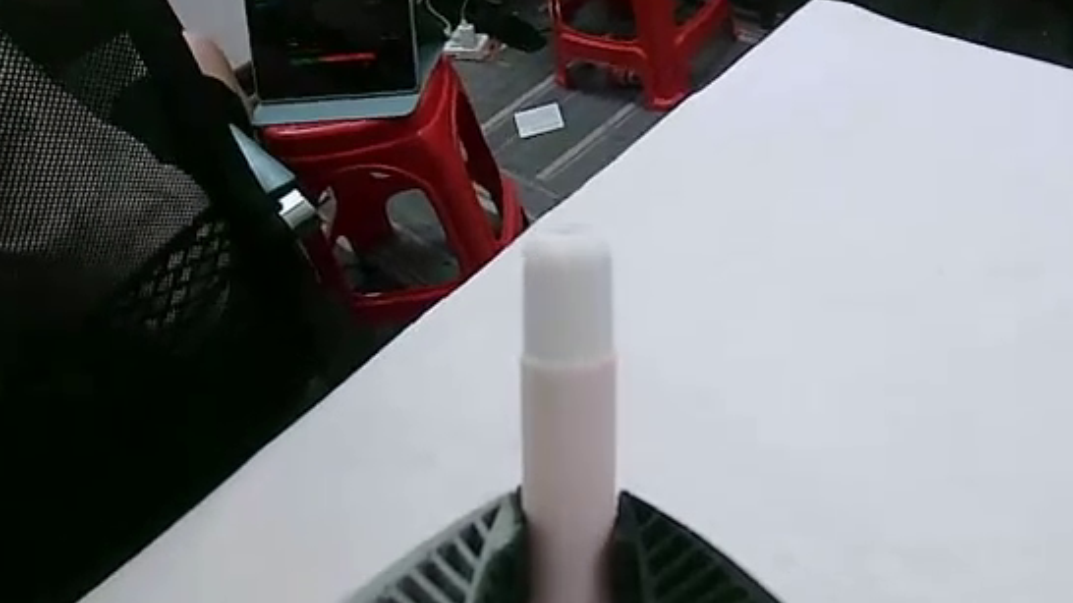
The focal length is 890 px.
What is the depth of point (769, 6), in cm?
223.8
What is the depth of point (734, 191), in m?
0.603
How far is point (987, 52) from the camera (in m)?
0.644
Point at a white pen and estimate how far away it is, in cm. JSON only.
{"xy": [555, 444], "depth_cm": 12.3}
